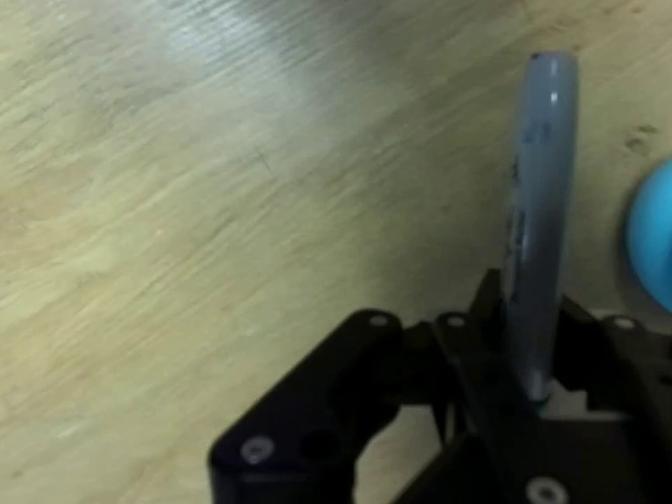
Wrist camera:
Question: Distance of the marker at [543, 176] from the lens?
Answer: 0.12 m

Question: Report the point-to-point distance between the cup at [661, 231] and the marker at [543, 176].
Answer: 0.16 m

